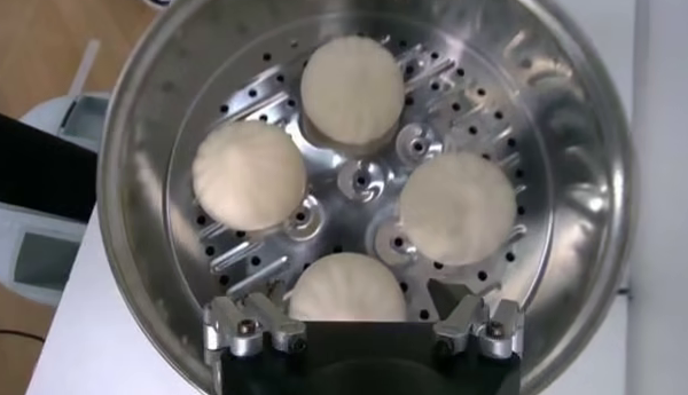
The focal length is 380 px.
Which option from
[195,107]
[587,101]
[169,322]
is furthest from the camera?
[195,107]

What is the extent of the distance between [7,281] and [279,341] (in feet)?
3.557

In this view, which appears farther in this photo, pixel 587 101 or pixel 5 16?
pixel 5 16

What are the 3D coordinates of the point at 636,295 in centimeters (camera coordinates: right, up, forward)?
(31.0, -10.4, 40.1)

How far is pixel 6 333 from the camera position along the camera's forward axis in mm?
1037

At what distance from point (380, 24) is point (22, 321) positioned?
1.300 m

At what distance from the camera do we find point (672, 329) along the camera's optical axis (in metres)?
0.358

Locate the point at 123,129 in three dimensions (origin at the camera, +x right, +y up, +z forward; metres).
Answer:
(-0.128, 0.039, 0.217)

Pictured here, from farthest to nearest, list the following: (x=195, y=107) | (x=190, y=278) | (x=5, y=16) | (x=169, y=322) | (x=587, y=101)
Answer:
(x=5, y=16)
(x=195, y=107)
(x=190, y=278)
(x=587, y=101)
(x=169, y=322)

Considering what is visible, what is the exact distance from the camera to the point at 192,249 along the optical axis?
0.261 metres

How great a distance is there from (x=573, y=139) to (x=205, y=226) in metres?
0.251

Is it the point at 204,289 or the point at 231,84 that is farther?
the point at 231,84

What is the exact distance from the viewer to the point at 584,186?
0.227 m

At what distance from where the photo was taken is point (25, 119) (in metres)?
0.998

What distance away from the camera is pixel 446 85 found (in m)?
0.294

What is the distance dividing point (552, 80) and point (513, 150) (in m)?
0.054

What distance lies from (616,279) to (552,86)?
0.127 meters

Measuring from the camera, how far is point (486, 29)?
275mm

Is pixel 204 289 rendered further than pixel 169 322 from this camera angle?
Yes

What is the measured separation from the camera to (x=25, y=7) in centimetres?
134.0

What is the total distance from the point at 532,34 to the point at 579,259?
0.479 ft

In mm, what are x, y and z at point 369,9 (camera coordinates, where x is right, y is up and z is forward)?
(20, 150, 303)

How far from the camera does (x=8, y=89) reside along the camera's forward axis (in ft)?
4.156
